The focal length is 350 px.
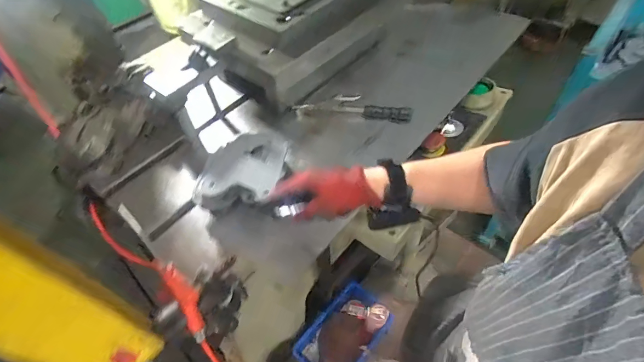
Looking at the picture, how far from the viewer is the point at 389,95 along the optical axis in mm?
992

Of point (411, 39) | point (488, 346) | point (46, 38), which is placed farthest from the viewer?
point (411, 39)

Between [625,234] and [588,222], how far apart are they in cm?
1.9

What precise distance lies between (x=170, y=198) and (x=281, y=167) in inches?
9.71

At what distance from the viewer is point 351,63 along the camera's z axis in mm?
913

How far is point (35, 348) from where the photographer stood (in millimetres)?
321

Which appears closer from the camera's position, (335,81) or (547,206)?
(547,206)

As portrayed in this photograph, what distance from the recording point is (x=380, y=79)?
95.8 cm

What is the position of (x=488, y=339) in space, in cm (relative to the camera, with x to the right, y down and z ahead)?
(13.0, 12.4, 27.3)

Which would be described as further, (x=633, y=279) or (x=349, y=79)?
(x=349, y=79)

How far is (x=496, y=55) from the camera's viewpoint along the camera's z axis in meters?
1.045

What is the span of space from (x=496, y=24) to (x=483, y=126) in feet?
1.161

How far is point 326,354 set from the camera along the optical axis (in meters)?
1.179

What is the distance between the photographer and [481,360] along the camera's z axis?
0.273m

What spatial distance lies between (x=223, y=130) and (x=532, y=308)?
2.339 ft

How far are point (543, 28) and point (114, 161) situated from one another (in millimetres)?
2417

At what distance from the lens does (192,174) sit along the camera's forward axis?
2.341ft

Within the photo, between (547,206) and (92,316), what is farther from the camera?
(92,316)

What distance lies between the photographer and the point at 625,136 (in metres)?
0.184

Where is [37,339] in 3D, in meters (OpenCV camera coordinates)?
(-0.253, 0.141, 0.315)

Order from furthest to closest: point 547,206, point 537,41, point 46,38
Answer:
point 537,41, point 46,38, point 547,206

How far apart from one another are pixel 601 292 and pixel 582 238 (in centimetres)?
3.0

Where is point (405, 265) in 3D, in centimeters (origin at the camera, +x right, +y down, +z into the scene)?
(32.5, 32.8, 136.5)
